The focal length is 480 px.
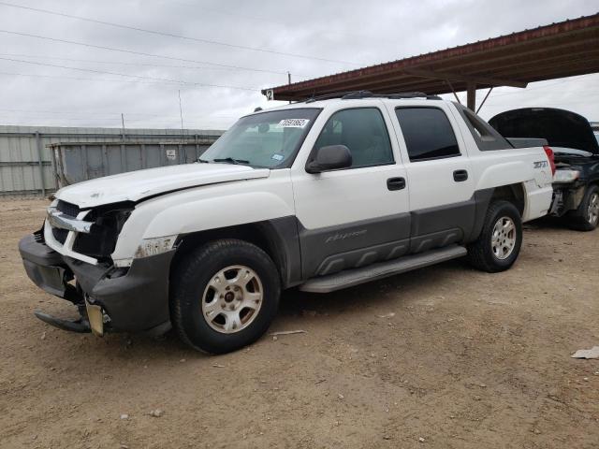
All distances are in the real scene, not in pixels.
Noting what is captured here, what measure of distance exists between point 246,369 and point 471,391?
142cm

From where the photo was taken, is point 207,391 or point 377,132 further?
point 377,132

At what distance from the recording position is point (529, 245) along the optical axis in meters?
6.86

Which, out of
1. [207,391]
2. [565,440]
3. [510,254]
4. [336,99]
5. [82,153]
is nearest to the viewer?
[565,440]

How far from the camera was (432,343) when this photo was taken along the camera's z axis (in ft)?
11.6

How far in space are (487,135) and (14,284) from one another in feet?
17.8

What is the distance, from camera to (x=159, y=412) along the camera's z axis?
2.72 metres

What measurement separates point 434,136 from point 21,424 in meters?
4.03

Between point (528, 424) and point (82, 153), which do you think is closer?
point (528, 424)

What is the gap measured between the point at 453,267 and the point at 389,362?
2.66 meters

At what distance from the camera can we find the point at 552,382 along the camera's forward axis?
2.97 m

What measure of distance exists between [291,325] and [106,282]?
159 centimetres

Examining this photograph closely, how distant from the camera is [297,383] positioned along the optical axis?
9.86 feet

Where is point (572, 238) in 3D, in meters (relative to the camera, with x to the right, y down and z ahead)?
(4.22, 0.21, 7.42)

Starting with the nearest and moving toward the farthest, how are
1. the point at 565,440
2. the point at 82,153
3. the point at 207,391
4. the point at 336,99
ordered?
the point at 565,440 < the point at 207,391 < the point at 336,99 < the point at 82,153

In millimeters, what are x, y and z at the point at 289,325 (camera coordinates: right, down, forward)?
(-81, 834, 3936)

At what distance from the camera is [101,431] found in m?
2.56

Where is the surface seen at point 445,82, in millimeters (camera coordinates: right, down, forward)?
(4206, -4072, 13766)

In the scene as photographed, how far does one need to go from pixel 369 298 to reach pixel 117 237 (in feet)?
8.00

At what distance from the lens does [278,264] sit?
3.66 m

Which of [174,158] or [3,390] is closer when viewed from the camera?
[3,390]

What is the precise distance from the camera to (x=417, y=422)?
8.48ft

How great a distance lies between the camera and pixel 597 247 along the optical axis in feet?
22.1
